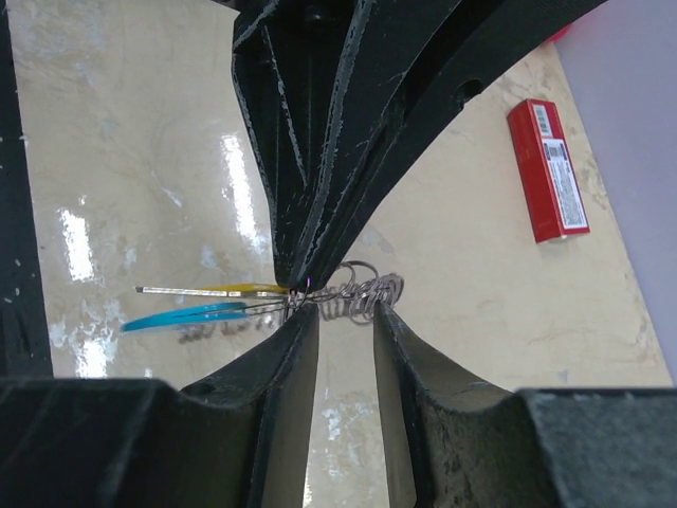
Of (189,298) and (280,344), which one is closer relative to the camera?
(280,344)

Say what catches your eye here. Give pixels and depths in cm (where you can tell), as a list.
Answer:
- red box [548,169]: 51.9 cm
- keyring [365,294]

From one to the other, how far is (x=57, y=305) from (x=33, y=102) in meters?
0.196

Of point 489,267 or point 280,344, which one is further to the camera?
point 489,267

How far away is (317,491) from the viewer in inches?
15.40

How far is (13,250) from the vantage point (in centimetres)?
35.8

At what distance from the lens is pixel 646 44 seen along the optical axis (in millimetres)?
526

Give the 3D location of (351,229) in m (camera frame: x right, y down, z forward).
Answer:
(0.001, -0.010, 0.128)

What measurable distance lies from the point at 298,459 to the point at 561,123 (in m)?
0.650

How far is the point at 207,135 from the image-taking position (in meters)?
0.433

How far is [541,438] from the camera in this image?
3.1cm

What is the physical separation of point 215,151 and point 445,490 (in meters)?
0.430

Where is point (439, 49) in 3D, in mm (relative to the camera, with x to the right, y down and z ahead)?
(22, -50, 98)

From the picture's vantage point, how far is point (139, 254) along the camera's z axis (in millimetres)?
388

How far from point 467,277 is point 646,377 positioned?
0.296 m

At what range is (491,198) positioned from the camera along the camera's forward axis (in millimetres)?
533

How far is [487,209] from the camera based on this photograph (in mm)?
527

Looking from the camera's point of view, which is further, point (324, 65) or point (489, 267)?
point (489, 267)
